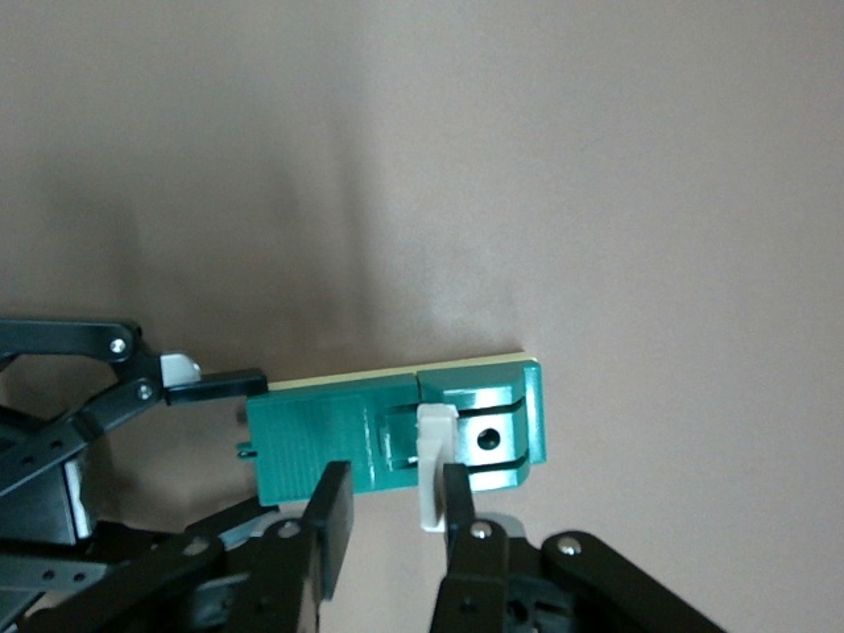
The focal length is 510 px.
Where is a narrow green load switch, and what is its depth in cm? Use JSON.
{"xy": [311, 422], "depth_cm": 20.0}
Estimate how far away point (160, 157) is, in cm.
21.3
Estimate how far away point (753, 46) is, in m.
0.236
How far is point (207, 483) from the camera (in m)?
0.226
